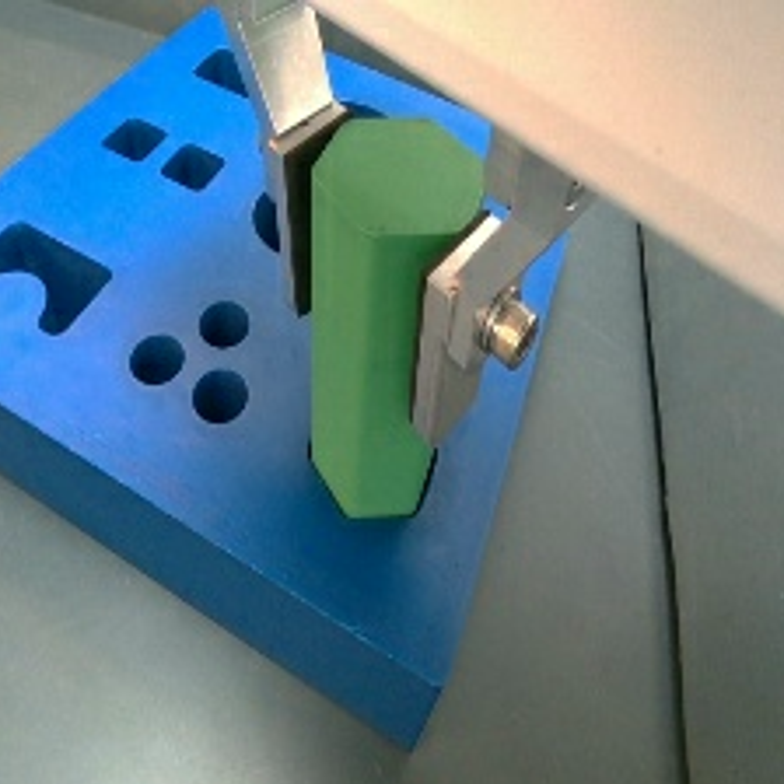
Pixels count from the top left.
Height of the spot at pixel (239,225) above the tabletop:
50 mm
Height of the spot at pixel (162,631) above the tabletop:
0 mm
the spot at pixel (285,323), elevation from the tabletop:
52 mm
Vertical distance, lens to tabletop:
194 mm
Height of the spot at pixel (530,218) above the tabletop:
137 mm
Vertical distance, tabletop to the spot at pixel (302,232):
108 mm
